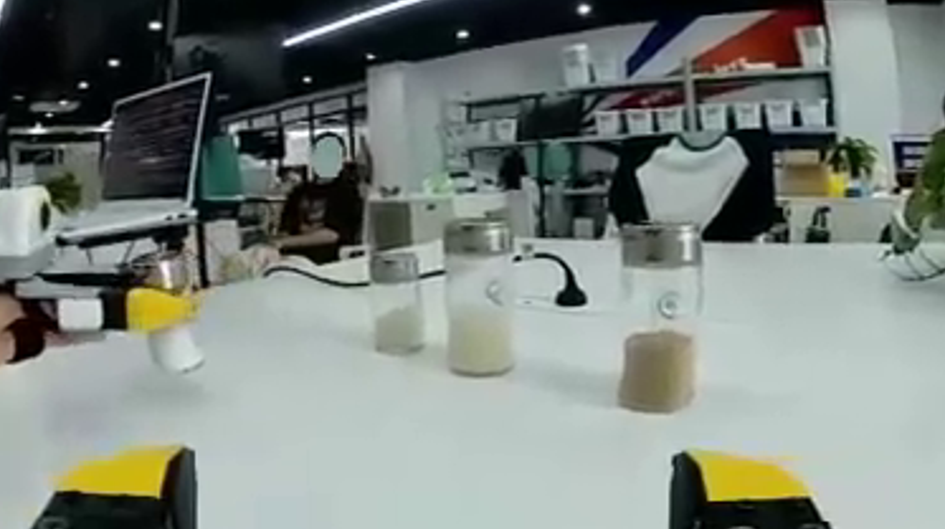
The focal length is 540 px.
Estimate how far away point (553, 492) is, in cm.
23.9
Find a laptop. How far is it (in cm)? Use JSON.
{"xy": [153, 143], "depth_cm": 90.0}
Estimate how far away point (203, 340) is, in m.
0.527
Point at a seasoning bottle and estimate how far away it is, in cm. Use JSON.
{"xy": [659, 254], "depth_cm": 30.7}
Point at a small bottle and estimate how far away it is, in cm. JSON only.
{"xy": [480, 294], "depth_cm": 40.5}
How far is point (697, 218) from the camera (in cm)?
112.5
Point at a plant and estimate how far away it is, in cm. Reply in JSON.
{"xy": [852, 155], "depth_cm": 228.9}
